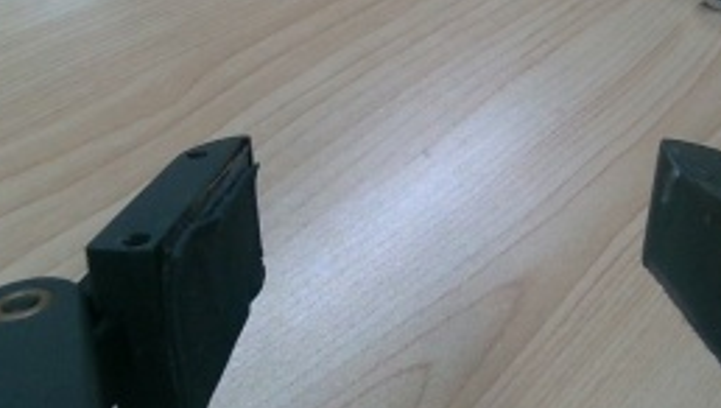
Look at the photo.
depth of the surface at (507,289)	0.183 m.
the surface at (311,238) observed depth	0.189 m.
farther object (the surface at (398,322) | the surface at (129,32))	The surface at (129,32).
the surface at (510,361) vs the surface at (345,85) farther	The surface at (345,85).
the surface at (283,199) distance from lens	0.195 m.
